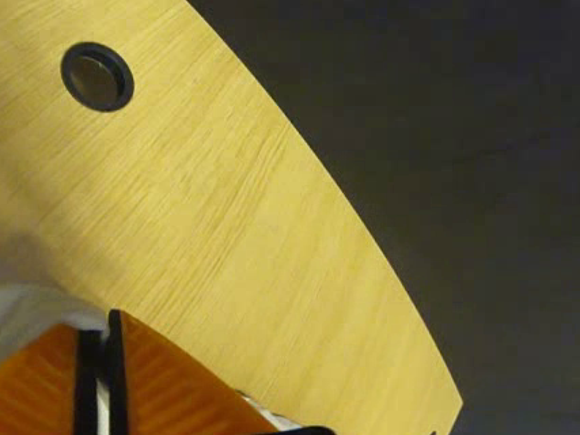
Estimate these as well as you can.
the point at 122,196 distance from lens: 11.0 inches
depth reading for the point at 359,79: 14.8 inches
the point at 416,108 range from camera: 14.7 inches
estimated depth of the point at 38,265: 8.7 inches
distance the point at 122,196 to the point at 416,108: 10.5 inches
